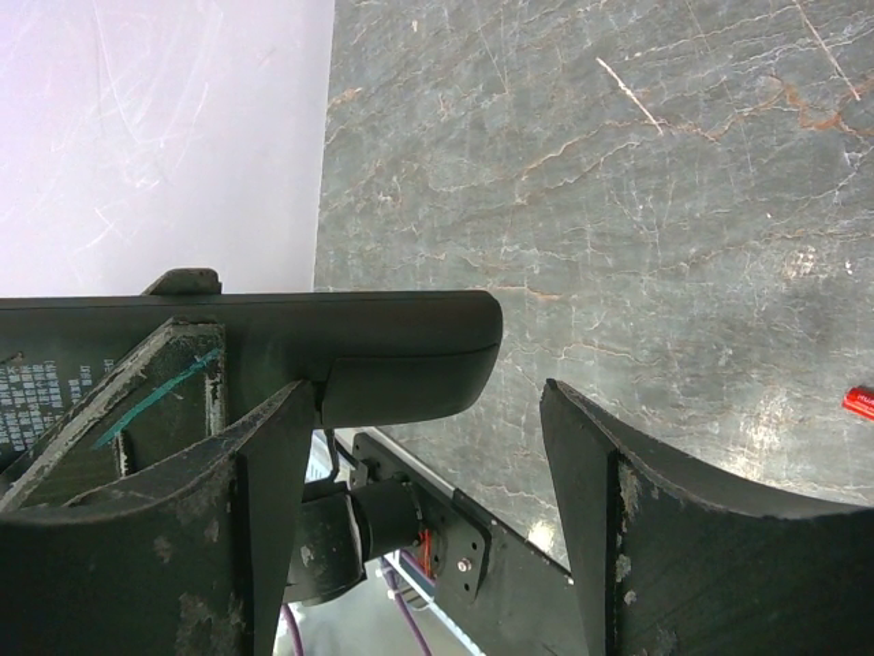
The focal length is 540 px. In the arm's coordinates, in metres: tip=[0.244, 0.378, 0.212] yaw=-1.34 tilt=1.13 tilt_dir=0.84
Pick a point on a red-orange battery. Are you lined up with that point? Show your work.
Red-orange battery: at (861, 399)
Going straight down, the gripper lands at: (727, 349)
Error right in the image ≈ 0.059 m
Error up in the image ≈ -0.018 m
Image right, in the arm's axes = (cos(yaw), sin(yaw)) = (cos(-1.34), sin(-1.34)) = (0.229, -0.973)
Image up, in the arm's axes = (-sin(yaw), cos(yaw)) = (0.973, 0.229)
Move = error right × image right + error up × image up = 0.059 × (0.229, -0.973) + (-0.018) × (0.973, 0.229) = (-0.004, -0.062) m
New position = tip + move = (0.244, 0.378) + (-0.004, -0.062) = (0.240, 0.316) m
Distance to move = √((-0.004)² + (-0.062)²) = 0.062 m
Lined up (within 0.02 m)? 0.062 ≥ 0.02, so no
